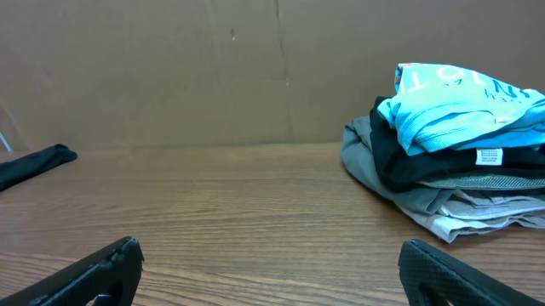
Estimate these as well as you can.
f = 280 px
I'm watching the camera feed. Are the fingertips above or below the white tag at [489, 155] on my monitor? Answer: Below
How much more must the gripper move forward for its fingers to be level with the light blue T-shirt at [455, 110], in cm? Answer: Approximately 24.2 cm
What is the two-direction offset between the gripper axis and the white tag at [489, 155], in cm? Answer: Right: 23.8 cm / down: 5.7 cm
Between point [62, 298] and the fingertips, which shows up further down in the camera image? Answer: Point [62, 298]
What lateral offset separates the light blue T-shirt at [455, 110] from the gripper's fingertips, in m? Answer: Right: 0.215 m
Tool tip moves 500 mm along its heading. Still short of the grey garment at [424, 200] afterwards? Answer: Nope
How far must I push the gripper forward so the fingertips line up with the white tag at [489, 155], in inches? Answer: Approximately 7.9 in
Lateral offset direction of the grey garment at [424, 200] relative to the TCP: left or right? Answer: Right
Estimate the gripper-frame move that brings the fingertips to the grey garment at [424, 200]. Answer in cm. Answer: Right: 18.2 cm / down: 11.6 cm / forward: 20.3 cm
